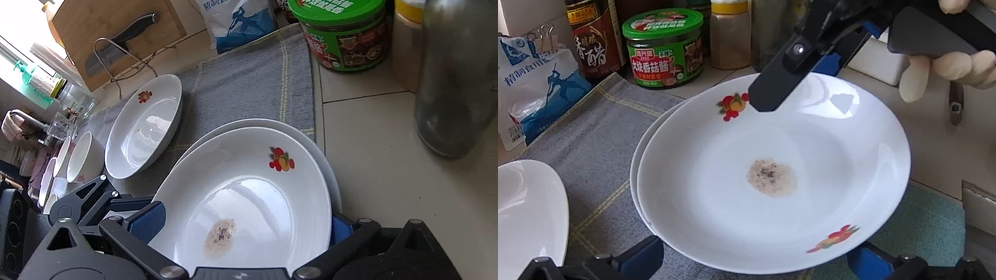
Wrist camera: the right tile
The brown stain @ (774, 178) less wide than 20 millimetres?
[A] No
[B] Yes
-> [A]
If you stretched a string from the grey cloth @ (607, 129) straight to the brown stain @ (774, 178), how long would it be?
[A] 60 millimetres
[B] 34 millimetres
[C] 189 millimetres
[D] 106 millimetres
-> [C]
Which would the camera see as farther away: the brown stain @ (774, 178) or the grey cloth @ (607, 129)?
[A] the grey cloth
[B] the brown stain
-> [A]
